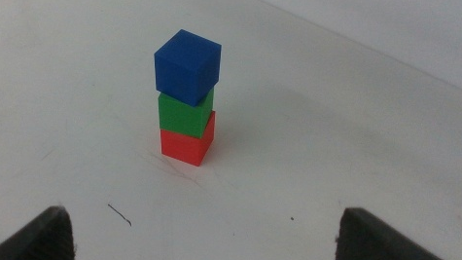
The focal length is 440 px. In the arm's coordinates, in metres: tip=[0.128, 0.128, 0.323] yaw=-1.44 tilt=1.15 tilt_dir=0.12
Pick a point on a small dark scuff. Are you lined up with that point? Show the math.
Small dark scuff: pixel (119, 213)
Where the gripper would land if it went straight down: below the image
Error right in the image ~ -0.071 m
Error up in the image ~ 0.207 m
Image right, in the arm's axes = (cos(yaw), sin(yaw)) = (cos(-1.44), sin(-1.44)) = (0.130, -0.991)
Image up, in the arm's axes = (-sin(yaw), cos(yaw)) = (0.991, 0.130)
Move = error right * image right + error up * image up = -0.071 * (0.130, -0.991) + 0.207 * (0.991, 0.130) = (0.196, 0.097) m
Goal = tip + move = (0.128, 0.128) + (0.196, 0.097) = (0.324, 0.225) m
Distance to move = sqrt(0.196**2 + 0.097**2) = 0.219 m
Lined up (within 0.02 m)? 0.219 >= 0.02, so no
